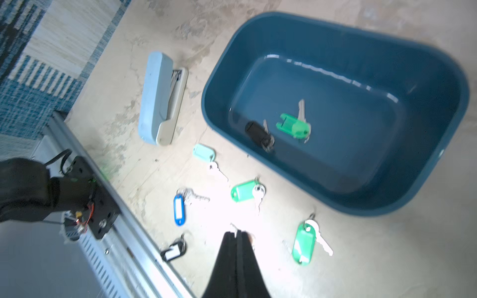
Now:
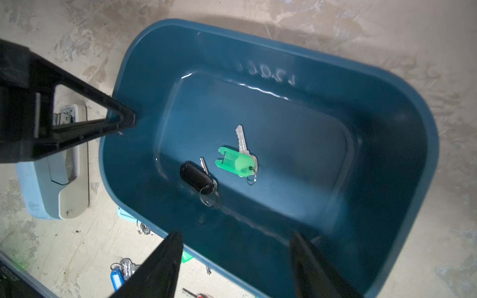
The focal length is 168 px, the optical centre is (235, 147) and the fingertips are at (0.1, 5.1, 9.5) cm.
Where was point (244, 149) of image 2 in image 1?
[302, 118]
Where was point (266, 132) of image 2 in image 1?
[324, 108]
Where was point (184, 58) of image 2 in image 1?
[268, 44]
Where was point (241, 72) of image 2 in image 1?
[310, 57]
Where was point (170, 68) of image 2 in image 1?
[255, 50]
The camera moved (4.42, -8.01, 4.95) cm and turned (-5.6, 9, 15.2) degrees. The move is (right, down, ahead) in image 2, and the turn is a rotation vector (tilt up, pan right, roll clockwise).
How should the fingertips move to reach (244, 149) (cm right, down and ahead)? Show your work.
Match in image 1: (302, 118)
Lens distortion: small
With the camera's turn undone = (302, 118) rotated by (5.6, -9, -15.2) degrees = (263, 90)
Disparity in y = 90 - 149 = -59 px
Pixels from centre = 90 - 147 = -57 px
Depth = (focal length * move down - pixels from centre * move ahead) / disparity = (168 * (-8.01) - (-57) * 4.95) / (-59) = (-1345.68 - (-282.15)) / (-59) = -1063.53 / (-59) = 18.0 cm
Right of the camera = (x - centre x) * depth / focal length = (244 - 235) * 18.0 / 168 = 1.0 cm
Down from the camera = (y - centre y) * depth / focal length = (149 - 147) * 18.0 / 168 = 0.2 cm
Offset = (right, down, depth) - fingertips = (1.0, 0.2, 18.0) - (0.1, 5.1, 9.5) = (0.9, -4.9, 8.5) cm
Would closing now pinch that exact spot? no
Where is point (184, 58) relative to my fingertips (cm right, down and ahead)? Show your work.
Match in image 1: (268, 44)
Lens distortion: small
With the camera's turn undone = (268, 44) rotated by (5.6, -9, -15.2) degrees = (211, 19)
Disparity in y = 19 - 58 = -39 px
Pixels from centre = 19 - 147 = -128 px
Depth = (focal length * move down - pixels from centre * move ahead) / disparity = (168 * (-8.01) - (-128) * 4.95) / (-39) = (-1345.68 - (-633.6)) / (-39) = -712.08 / (-39) = 18.3 cm
Right of the camera: about -5.6 cm
Down from the camera: about -9.1 cm
Offset = (right, down, depth) - fingertips = (-5.6, -9.1, 18.3) - (0.1, 5.1, 9.5) = (-5.7, -14.2, 8.8) cm
Would closing now pinch that exact spot? no
